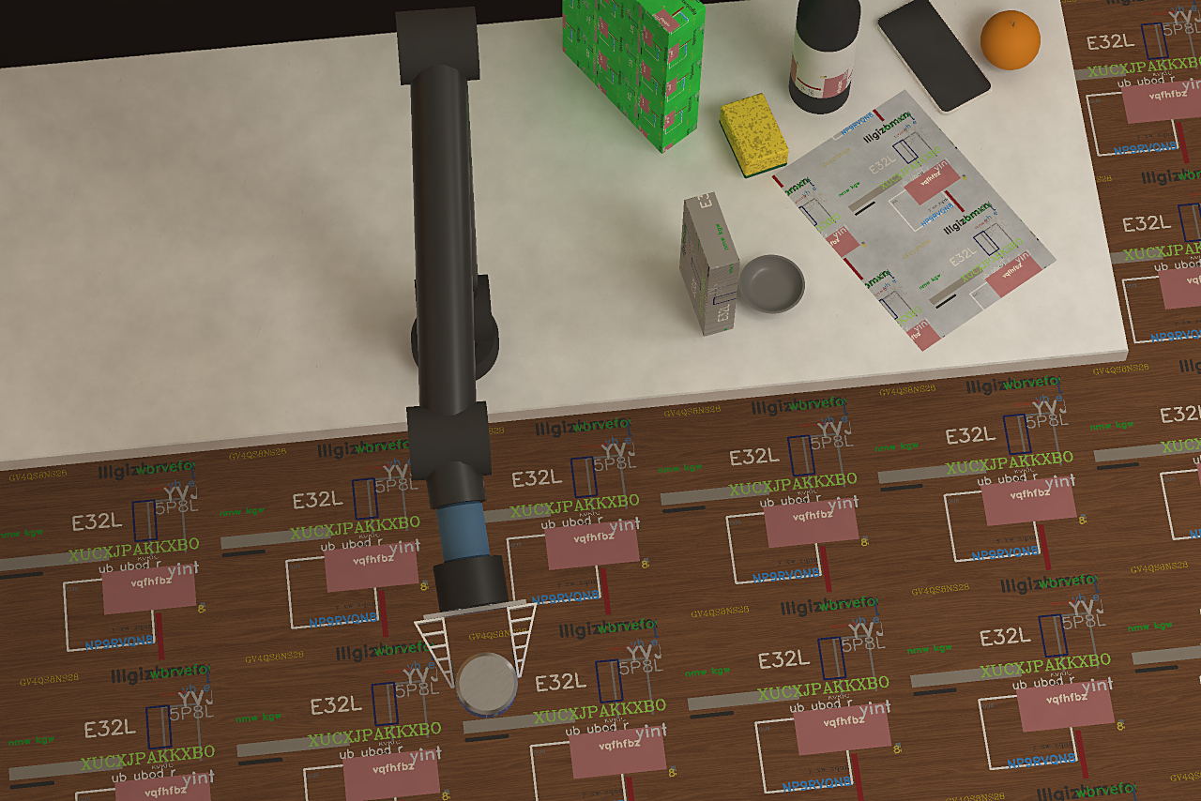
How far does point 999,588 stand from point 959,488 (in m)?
0.16

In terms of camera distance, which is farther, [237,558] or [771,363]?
[237,558]

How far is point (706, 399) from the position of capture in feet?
14.80

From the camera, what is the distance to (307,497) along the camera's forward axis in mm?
5108

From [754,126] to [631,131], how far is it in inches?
6.11

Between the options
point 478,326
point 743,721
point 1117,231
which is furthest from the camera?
point 1117,231

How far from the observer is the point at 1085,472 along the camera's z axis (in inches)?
202.35

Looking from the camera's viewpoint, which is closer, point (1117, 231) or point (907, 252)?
point (907, 252)

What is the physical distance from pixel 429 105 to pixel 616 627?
1165 mm

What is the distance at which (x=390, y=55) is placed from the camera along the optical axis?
468.6 cm

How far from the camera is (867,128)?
15.254 ft

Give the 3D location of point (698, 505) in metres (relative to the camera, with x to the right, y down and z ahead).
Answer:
(0.133, 0.142, 5.111)

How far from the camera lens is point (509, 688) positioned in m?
3.98

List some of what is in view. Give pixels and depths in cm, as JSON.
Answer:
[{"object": "bowl", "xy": [771, 283], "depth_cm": 455.1}, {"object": "sponge", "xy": [753, 135], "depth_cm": 459.9}]

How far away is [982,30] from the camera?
466.2cm

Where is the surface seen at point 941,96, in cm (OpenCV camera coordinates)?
(42.3, -37.8, 466.2)

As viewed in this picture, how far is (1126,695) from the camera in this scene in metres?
5.00

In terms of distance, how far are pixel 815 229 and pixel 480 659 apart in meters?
0.87
